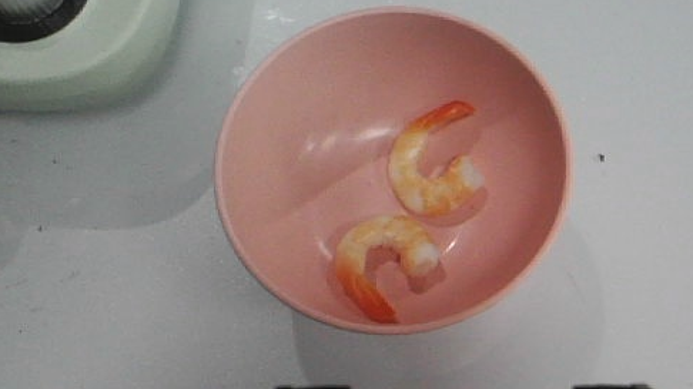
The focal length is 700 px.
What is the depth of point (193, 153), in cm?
33.2
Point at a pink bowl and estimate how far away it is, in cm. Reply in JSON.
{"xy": [312, 124], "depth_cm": 30.5}
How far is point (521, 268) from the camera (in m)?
0.254
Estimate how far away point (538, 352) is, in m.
0.303
